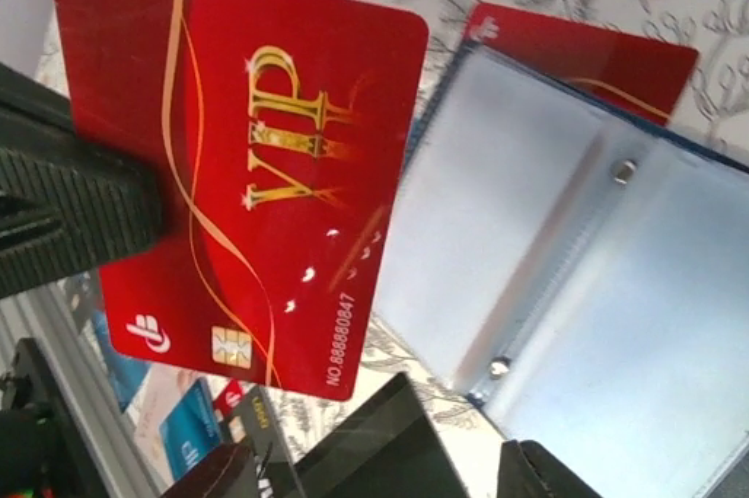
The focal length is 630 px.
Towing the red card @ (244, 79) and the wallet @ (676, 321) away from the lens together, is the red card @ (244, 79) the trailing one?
yes
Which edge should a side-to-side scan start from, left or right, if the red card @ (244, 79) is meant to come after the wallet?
right
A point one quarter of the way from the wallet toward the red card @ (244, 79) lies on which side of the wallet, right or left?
left
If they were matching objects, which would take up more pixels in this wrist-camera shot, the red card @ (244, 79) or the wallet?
the red card
